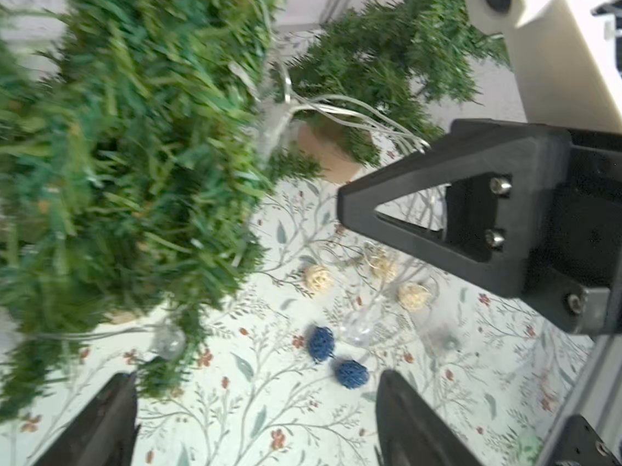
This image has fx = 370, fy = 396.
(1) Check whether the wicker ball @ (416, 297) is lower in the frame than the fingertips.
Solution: no
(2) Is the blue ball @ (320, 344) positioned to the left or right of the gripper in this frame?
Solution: right
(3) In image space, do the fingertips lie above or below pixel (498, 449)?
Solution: above
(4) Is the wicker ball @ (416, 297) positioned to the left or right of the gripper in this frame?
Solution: right
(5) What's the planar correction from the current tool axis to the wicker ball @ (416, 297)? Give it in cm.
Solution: 19.6 right; 25.2 down
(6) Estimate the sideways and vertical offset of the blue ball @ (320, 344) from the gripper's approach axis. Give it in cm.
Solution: 5.9 right; 22.7 down
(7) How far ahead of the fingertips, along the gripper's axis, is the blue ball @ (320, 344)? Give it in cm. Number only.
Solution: 20.6
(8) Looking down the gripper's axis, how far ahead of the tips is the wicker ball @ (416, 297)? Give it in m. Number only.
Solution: 0.297
